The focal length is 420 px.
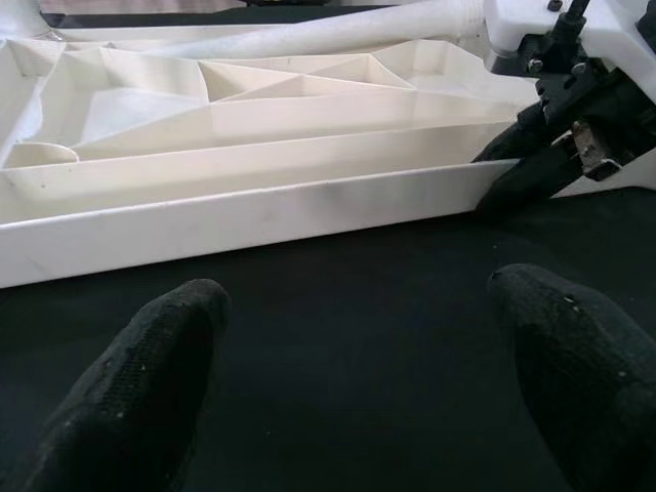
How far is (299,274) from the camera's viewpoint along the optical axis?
209mm

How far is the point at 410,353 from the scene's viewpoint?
0.178 m

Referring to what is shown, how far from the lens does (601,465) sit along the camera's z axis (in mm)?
63

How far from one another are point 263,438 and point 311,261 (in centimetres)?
9.3

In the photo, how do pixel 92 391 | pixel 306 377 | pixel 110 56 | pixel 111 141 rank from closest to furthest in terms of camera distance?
pixel 92 391
pixel 306 377
pixel 111 141
pixel 110 56

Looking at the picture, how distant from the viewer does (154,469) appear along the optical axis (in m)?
0.062

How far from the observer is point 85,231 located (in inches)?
7.25

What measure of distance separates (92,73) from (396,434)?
0.385 m

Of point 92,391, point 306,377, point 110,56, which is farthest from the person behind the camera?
point 110,56

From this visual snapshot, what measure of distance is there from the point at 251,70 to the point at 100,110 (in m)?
0.126

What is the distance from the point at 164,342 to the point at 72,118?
32.5cm

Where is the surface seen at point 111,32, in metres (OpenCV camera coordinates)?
(-0.213, -0.209, 0.401)

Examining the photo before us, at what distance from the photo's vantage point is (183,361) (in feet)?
0.238

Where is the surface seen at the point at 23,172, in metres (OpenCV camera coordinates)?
(-0.149, -0.036, 0.201)

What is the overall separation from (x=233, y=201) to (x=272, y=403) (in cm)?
9.3

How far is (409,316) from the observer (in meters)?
0.194

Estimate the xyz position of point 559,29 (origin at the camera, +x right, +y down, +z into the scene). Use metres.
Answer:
(0.085, -0.082, 0.154)

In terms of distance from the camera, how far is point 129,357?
0.213ft

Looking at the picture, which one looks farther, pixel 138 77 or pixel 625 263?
pixel 138 77

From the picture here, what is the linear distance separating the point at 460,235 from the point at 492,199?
1.15 inches

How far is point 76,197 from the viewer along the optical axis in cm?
21.5

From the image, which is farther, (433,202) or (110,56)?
(110,56)

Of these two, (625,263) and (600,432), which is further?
(625,263)
